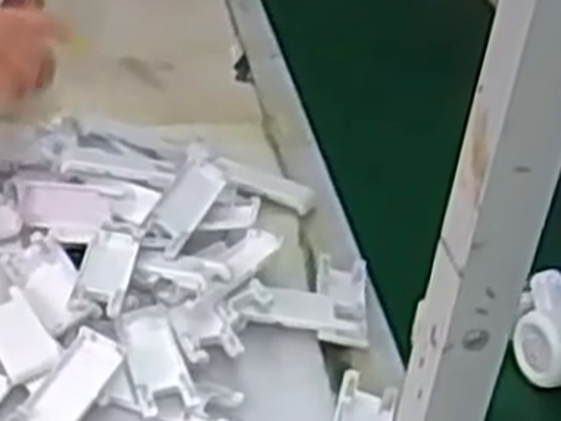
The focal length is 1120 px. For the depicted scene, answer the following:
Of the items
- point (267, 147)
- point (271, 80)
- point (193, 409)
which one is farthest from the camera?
point (271, 80)

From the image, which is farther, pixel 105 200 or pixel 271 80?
pixel 271 80

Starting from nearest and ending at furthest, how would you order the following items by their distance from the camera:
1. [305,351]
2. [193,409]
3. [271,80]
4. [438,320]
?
[438,320] < [193,409] < [305,351] < [271,80]

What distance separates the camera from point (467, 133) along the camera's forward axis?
620 mm

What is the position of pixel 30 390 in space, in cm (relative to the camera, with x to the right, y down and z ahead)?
(-16.7, 12.1, 73.5)

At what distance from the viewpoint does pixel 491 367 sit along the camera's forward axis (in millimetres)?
670

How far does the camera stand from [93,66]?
1149 millimetres

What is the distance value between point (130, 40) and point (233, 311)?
1.503ft

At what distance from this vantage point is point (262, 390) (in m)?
0.790

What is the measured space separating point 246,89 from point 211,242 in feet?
1.047

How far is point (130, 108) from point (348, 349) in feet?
1.280

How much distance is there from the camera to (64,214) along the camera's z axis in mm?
885

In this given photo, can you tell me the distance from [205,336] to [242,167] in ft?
0.779

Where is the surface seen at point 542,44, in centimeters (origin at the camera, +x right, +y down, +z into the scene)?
(12.8, -8.1, 56.1)

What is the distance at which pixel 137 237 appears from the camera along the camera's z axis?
0.872 m

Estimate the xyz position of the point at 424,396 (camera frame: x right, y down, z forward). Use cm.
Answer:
(8.7, 11.3, 68.9)

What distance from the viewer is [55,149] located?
93.7cm

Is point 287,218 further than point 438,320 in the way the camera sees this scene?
Yes

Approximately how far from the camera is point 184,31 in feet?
3.999

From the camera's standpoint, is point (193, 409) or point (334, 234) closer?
point (193, 409)

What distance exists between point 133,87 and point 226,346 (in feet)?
1.394

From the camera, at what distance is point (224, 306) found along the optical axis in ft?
2.706

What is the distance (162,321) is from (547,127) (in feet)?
1.121
